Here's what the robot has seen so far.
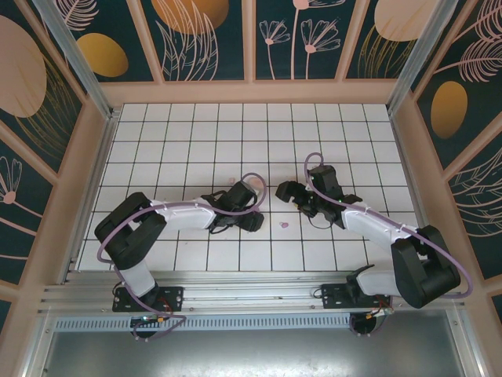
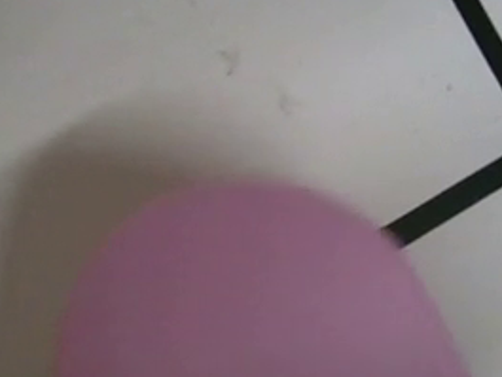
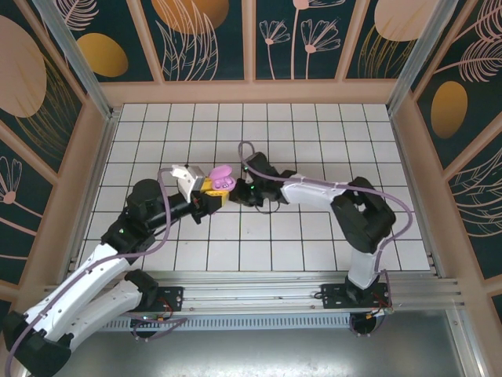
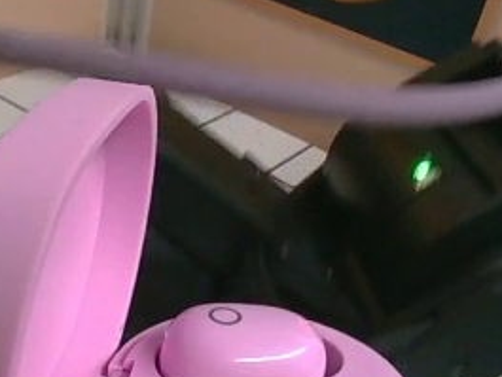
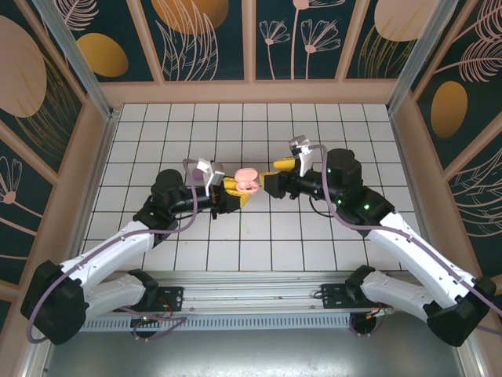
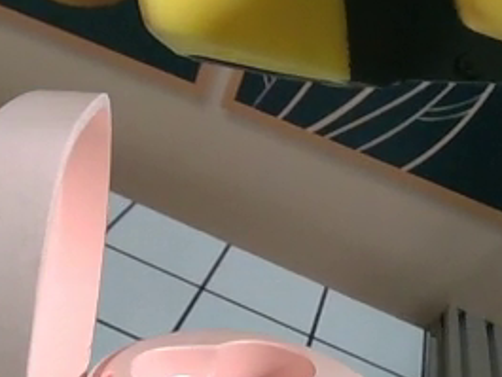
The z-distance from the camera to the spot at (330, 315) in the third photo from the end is 7.7 inches.
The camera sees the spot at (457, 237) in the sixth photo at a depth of 28.9 inches.
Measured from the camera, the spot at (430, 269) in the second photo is 4.2 inches away.
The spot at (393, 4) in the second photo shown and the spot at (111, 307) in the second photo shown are 2.4 inches apart.
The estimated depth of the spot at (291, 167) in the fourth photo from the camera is 30.1 inches.
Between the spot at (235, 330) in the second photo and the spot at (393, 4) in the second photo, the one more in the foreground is the spot at (235, 330) in the second photo.
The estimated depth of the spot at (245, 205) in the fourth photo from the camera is 7.3 inches.
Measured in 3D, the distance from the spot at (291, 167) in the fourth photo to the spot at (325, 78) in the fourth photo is 5.5 inches.
